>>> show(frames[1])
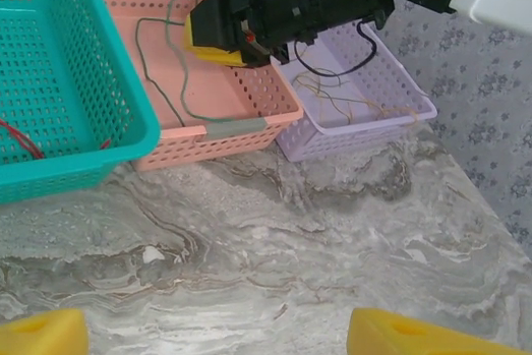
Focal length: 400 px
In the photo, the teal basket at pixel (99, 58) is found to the left of the gripper.
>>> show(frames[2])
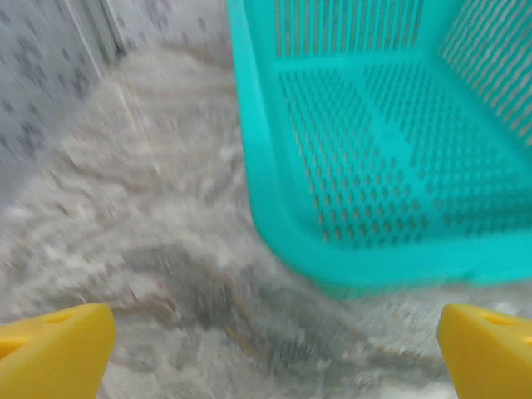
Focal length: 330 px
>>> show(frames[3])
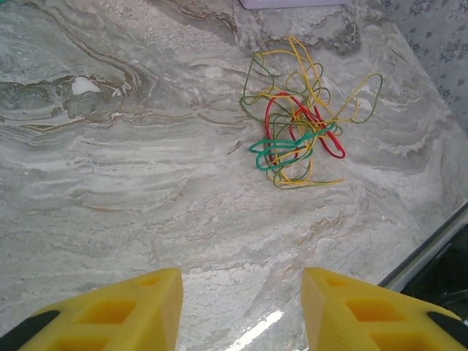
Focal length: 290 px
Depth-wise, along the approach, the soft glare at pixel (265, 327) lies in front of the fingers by 9 cm.
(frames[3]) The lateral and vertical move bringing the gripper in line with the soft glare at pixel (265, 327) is 2 cm to the right and 15 cm down.
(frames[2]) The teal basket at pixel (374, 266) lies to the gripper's right.
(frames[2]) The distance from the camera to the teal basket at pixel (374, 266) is 12 cm.
